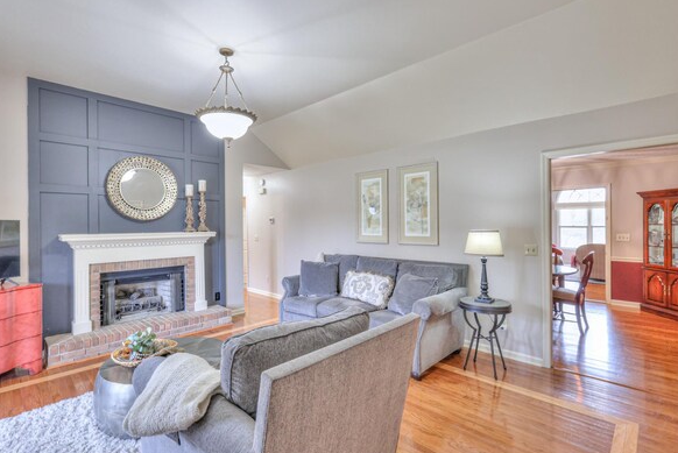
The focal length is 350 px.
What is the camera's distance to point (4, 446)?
6.75 feet

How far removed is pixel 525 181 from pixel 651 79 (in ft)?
3.75

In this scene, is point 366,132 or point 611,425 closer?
point 611,425

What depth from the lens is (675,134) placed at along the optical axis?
8.85 feet

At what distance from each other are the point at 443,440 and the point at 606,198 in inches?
229

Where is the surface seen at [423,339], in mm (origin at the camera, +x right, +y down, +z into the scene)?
(732, 986, 3046)

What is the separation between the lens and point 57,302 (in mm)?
3635

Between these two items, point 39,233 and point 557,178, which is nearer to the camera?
point 39,233

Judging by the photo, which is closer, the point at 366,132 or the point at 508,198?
the point at 508,198

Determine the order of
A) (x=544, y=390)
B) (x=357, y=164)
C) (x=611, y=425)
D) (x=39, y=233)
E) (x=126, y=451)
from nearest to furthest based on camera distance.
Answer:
(x=126, y=451) → (x=611, y=425) → (x=544, y=390) → (x=39, y=233) → (x=357, y=164)

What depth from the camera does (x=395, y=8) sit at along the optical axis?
240 cm

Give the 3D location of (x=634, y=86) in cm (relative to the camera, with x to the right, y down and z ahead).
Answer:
(230, -109, 277)

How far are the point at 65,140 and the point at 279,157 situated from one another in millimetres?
2910

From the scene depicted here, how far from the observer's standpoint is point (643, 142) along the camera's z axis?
9.23ft

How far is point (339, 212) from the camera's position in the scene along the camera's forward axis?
17.0 ft

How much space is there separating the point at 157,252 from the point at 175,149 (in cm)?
139

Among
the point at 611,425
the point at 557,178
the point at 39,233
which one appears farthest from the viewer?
the point at 557,178

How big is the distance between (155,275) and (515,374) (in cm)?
424

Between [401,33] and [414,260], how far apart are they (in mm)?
2536

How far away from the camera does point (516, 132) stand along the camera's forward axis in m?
3.50

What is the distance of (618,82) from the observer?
2782 mm

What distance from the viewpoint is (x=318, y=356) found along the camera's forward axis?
3.91ft

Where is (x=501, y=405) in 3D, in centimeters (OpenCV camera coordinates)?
(122, 135, 264)
